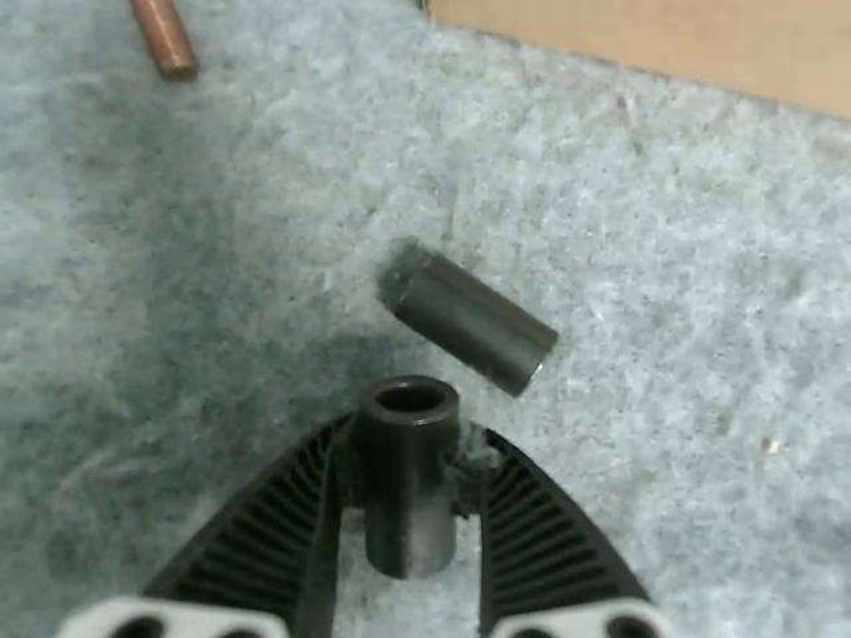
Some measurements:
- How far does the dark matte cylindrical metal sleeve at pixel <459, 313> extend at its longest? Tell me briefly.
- around 3.3 cm
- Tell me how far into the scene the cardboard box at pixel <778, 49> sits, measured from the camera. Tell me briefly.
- 14.4 cm.
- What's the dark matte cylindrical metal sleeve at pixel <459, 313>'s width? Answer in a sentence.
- I'd put it at 1.6 cm.
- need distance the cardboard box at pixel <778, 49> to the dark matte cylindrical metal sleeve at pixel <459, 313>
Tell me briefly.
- Straight line: 10.2 cm.
